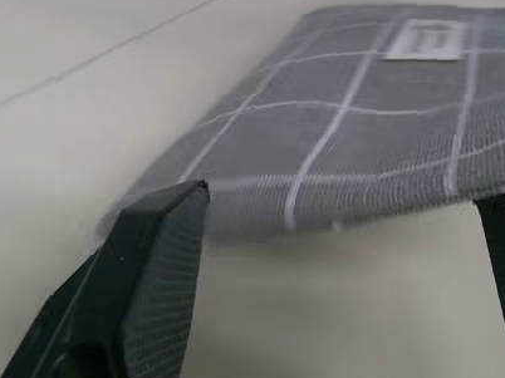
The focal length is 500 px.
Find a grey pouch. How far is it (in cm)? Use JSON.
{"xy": [398, 109], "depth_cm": 14.9}
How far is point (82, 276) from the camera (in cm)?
6.7
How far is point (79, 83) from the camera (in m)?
0.248
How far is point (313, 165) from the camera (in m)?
0.122
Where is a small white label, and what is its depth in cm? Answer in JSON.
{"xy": [423, 40], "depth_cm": 21.0}
